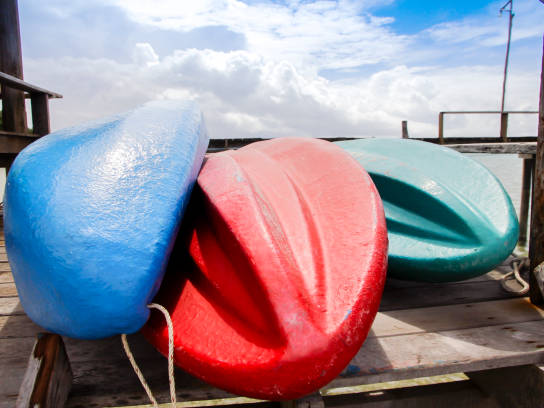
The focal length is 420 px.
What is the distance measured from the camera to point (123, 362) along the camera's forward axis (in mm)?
1572

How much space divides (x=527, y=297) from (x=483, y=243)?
53 cm

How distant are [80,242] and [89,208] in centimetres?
11

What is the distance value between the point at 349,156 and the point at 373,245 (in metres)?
0.64

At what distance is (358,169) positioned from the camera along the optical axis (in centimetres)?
172

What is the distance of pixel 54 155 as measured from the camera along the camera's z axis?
4.89ft

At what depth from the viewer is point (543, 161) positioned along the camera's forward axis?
74.4 inches

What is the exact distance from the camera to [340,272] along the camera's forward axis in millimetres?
1241

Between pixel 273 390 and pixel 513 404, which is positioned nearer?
pixel 273 390

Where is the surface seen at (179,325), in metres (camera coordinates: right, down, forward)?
(-0.28, 0.36, 1.25)

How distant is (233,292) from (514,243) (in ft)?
4.78

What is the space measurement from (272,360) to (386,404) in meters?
1.08

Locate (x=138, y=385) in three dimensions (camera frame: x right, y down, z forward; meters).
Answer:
(-0.46, 0.62, 1.44)

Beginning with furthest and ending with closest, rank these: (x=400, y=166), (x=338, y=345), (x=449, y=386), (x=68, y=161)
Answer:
1. (x=400, y=166)
2. (x=449, y=386)
3. (x=68, y=161)
4. (x=338, y=345)

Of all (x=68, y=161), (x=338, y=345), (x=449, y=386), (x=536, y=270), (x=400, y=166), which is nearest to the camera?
(x=338, y=345)

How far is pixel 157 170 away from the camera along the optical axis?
1.40 meters

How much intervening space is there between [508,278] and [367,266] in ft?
4.92

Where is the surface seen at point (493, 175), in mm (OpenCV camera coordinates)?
(1264, -163, 2345)

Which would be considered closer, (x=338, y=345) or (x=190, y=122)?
(x=338, y=345)

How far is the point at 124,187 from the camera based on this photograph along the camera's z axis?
4.27ft

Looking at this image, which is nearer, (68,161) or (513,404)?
(68,161)

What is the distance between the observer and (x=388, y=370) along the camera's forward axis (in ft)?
4.81

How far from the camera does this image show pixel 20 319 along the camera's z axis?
1.99m
